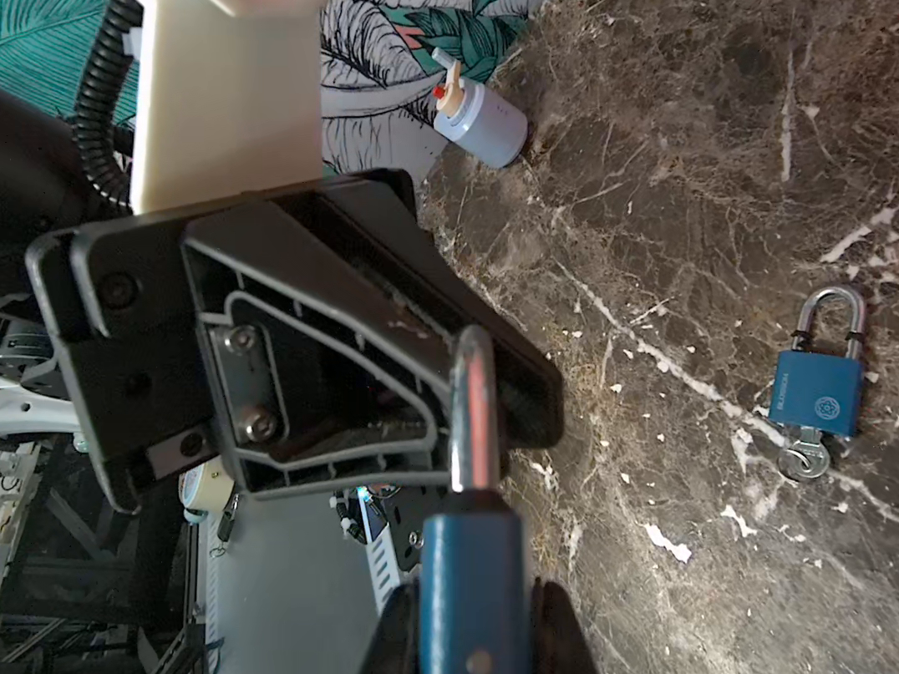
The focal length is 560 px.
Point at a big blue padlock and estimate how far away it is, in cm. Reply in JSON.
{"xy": [819, 380], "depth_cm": 27.5}
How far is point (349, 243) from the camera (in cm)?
13.6
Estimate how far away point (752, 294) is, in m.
0.327
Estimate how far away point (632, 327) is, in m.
0.383
